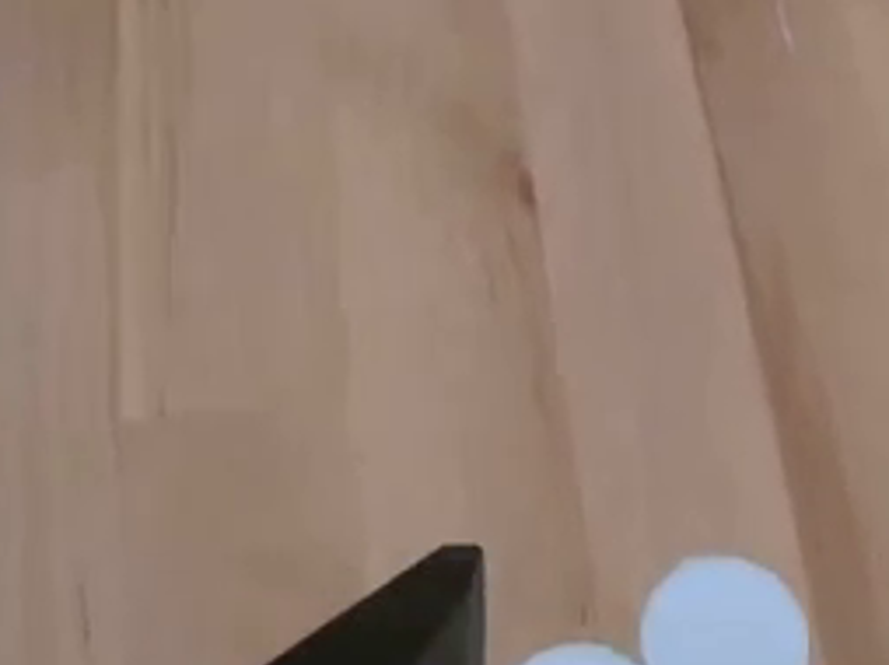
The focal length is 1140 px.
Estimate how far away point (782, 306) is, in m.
0.275
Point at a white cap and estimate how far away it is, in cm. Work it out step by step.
Pixel: (726, 621)
Endpoints: (642, 642), (806, 642)
Apparent span = 806 - 642 = 164 px
Real span ~ 2.6 cm
Depth = focal length * real span / apparent span = 1140 * 2.6 / 164 = 18.1 cm
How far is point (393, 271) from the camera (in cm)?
26.2
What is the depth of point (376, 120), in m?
0.278
